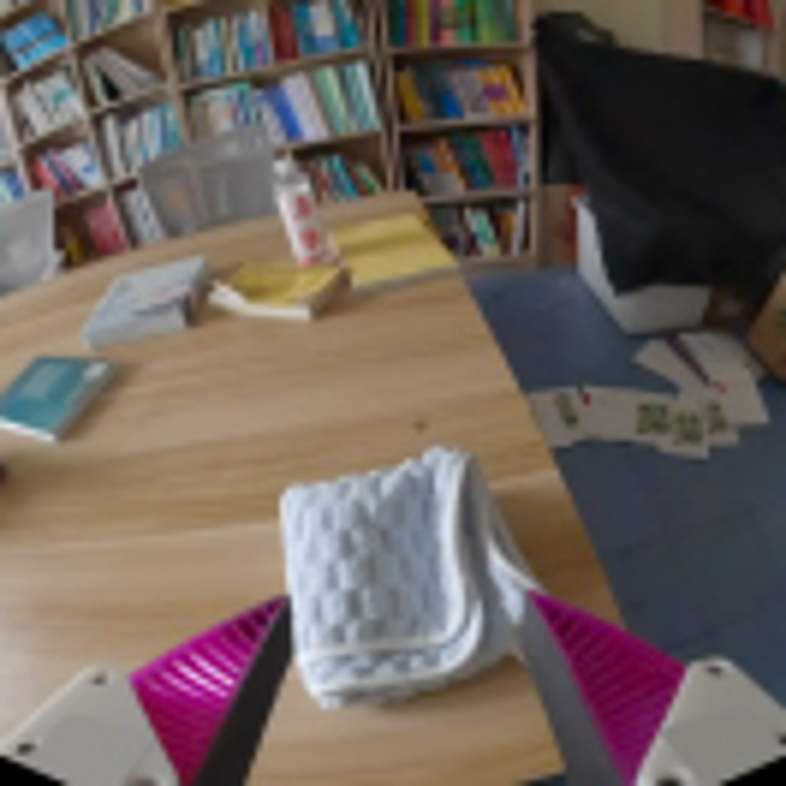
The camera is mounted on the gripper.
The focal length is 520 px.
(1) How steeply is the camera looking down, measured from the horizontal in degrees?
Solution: 40°
